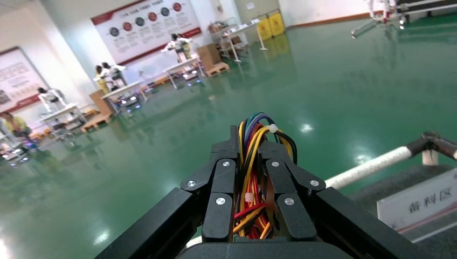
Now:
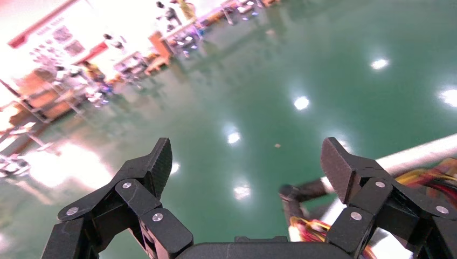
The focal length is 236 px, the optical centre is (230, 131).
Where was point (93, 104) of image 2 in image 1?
[8, 162]
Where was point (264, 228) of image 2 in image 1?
out of view
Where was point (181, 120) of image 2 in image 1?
[114, 181]
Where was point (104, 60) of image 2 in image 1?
[33, 114]
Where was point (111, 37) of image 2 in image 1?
[46, 91]
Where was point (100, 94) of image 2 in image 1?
[20, 151]
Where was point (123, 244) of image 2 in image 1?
out of view
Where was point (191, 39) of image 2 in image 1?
[135, 99]
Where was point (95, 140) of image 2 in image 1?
[1, 206]
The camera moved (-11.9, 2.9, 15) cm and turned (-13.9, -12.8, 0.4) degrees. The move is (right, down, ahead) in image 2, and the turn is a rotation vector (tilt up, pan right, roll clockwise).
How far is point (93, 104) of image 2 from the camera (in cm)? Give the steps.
Same point in image 1: (8, 162)
Lens distortion: small
With the camera's turn undone = (8, 162) rotated by (13.9, 12.8, -0.4) degrees = (92, 105)
Shift in x = 92 - 93 = -1 px, too small to triangulate
Estimated depth ≈ 773.9 cm
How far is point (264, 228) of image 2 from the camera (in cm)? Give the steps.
Same point in image 1: out of view, so can't triangulate
Estimated depth ≈ 140.4 cm
